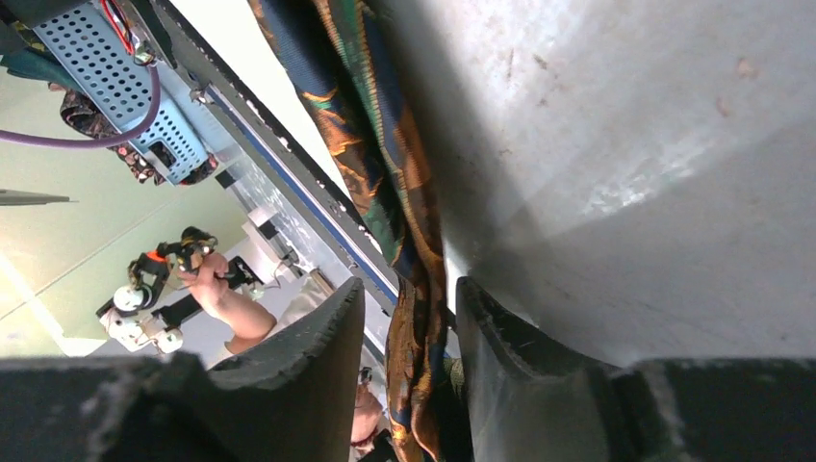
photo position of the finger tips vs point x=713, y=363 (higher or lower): Higher.
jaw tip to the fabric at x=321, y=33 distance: 90 millimetres.
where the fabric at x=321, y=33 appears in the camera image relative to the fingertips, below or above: Above.
